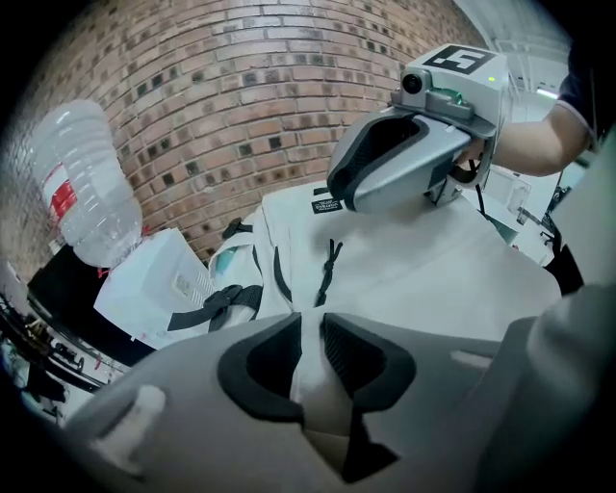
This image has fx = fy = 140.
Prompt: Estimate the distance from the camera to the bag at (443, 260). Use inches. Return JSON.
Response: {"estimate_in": 5.5}

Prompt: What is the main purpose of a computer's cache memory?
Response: Fast access to frequently used data

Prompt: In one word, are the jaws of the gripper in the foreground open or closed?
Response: Open

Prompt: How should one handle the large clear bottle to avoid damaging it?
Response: Grip it gently, without squeezing.

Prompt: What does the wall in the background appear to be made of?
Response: The wall appears to be made of bricks.

